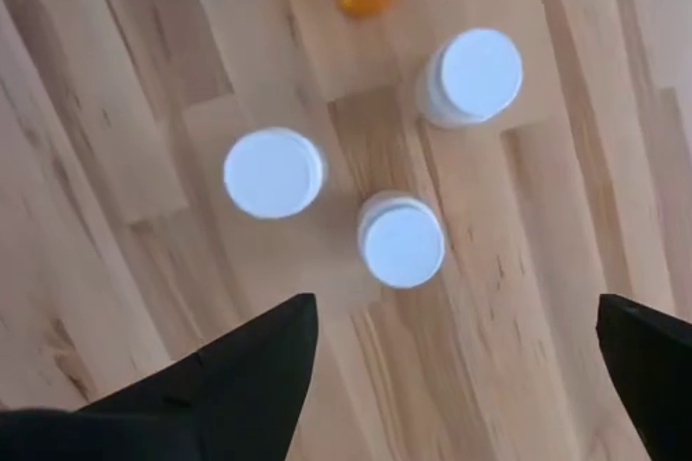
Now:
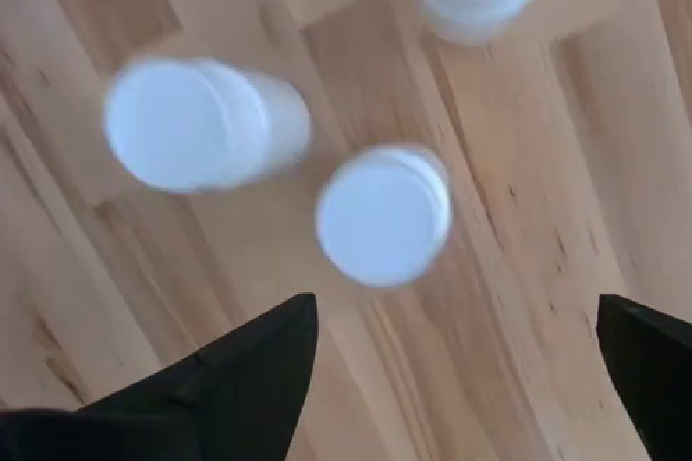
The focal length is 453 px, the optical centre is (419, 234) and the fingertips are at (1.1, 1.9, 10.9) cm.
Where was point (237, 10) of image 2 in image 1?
[280, 85]
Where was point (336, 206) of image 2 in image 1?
[380, 232]
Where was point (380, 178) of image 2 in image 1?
[407, 217]
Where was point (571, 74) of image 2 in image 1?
[513, 153]
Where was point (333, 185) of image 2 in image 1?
[365, 218]
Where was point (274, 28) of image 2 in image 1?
[307, 100]
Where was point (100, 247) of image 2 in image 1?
[129, 257]
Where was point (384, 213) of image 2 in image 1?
[411, 239]
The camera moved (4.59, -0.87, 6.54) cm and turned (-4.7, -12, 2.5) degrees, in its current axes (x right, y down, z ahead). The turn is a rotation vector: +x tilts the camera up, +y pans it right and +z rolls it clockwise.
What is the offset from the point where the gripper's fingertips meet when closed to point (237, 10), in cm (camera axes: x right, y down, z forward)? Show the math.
Match in image 1: (280, 85)
Lens distortion: small
Corrected for the turn = (280, 85) rotated by (4.7, 12, -2.5) degrees = (369, 54)
Parallax in x = 369 - 237 = 132 px
Pixels from centre = 369 - 419 = -50 px
Depth = (focal length * move right - pixels from centre * move ahead) / parallax = (453 * 4.59 - (-50) * 6.54) / 132 = (2079.27 - (-327)) / 132 = 2406.27 / 132 = 18.2 cm
Right of the camera = (x - centre x) * depth / focal length = (237 - 419) * 18.2 / 453 = -7.3 cm
Down from the camera = (y - centre y) * depth / focal length = (10 - 234) * 18.2 / 453 = -9.0 cm
Offset = (right, down, depth) - fingertips = (-7.3, -9.0, 18.2) - (1.1, 1.9, 10.9) = (-8.4, -10.9, 7.3) cm
Between the fingers? no
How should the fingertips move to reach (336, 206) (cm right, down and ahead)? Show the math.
Match in image 1: (380, 232)
Lens distortion: small
Corrected for the turn = (380, 232) rotated by (4.7, 12, -2.5) degrees = (474, 194)
Parallax in x = 474 - 336 = 138 px
Pixels from centre = 474 - 419 = 55 px
Depth = (focal length * move right - pixels from centre * move ahead) / parallax = (453 * 4.59 - 55 * 6.54) / 138 = (2079.27 - 359.7) / 138 = 1719.57 / 138 = 12.5 cm
Right of the camera = (x - centre x) * depth / focal length = (336 - 419) * 12.5 / 453 = -2.3 cm
Down from the camera = (y - centre y) * depth / focal length = (206 - 234) * 12.5 / 453 = -0.8 cm
Offset = (right, down, depth) - fingertips = (-2.3, -0.8, 12.5) - (1.1, 1.9, 10.9) = (-3.4, -2.7, 1.6) cm
Between the fingers? no
